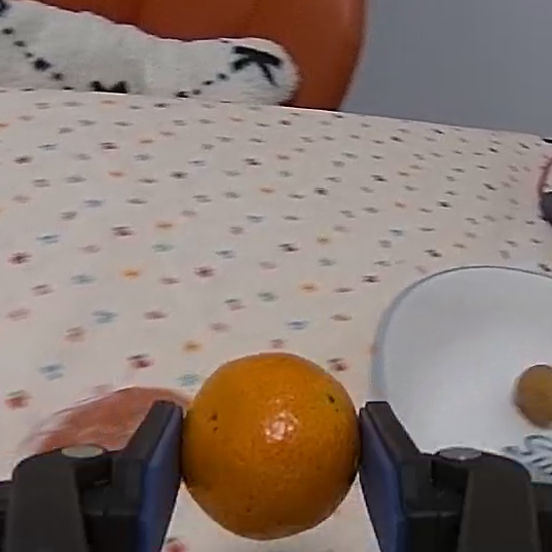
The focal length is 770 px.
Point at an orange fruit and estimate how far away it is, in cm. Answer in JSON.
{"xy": [269, 439], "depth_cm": 13.5}
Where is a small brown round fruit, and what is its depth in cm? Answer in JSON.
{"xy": [543, 388], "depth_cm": 32.5}
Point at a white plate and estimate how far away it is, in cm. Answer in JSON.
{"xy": [457, 337], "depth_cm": 34.4}
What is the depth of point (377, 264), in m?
0.417
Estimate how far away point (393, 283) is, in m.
0.405
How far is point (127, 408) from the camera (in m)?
0.258
